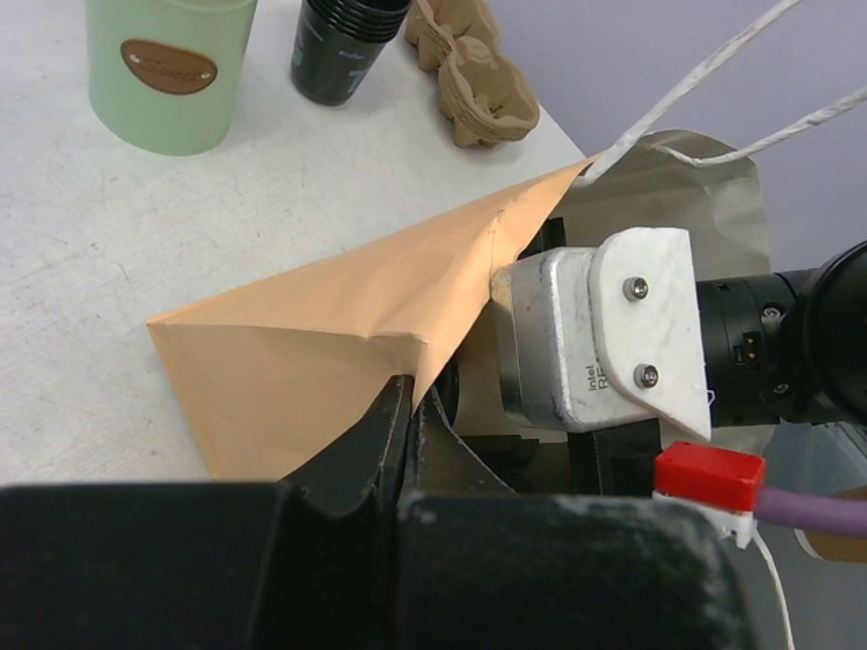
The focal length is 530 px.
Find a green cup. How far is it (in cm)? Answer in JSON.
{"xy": [164, 57], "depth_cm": 34.3}
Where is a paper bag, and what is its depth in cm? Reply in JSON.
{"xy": [278, 362], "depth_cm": 20.2}
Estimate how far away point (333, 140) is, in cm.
51.1
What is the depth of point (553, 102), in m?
0.752
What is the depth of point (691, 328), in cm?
12.4
